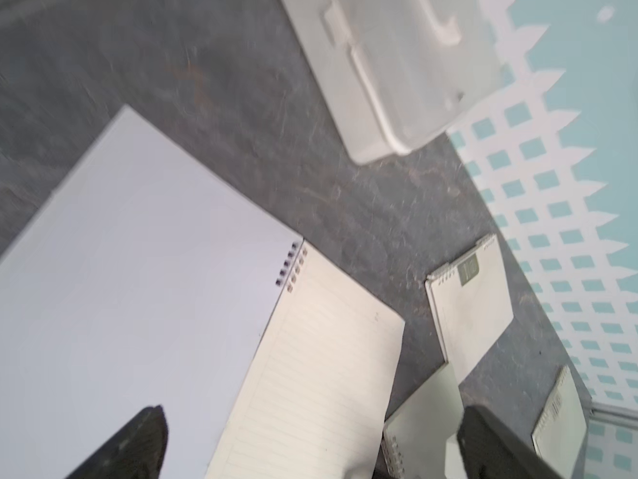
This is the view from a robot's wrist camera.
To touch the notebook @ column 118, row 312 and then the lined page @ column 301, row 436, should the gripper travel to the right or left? right
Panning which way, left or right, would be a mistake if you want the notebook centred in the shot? right
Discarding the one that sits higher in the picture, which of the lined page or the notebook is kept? the lined page
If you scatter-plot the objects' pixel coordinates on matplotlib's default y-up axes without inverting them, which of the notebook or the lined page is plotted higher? the lined page
